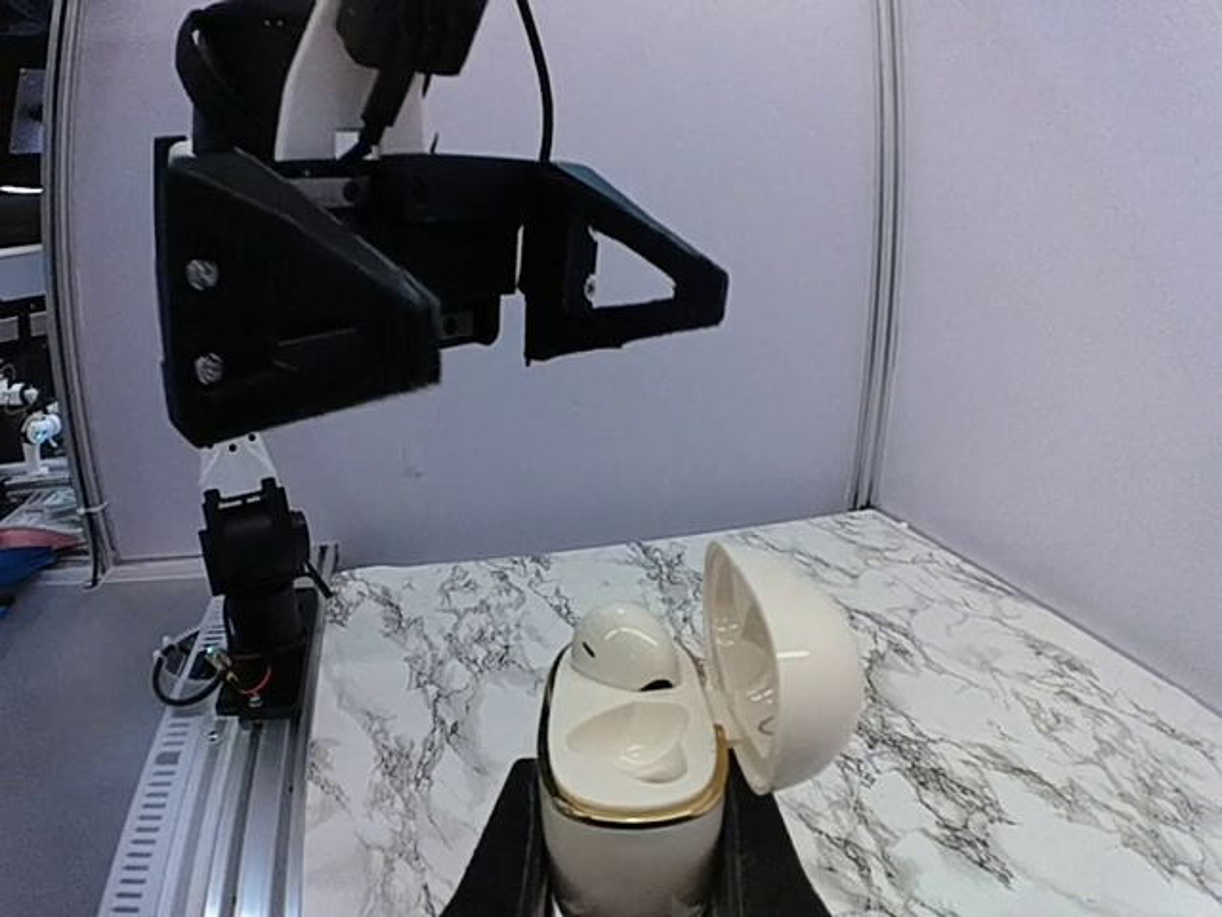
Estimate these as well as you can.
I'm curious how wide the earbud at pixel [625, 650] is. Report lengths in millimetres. Maybe 15 millimetres.
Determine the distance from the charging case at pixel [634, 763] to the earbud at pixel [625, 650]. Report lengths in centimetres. That's roughly 2.1 centimetres.
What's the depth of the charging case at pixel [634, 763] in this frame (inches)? Somewhere near 2.8 inches.
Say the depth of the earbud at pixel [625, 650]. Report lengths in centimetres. 9.0 centimetres or so.
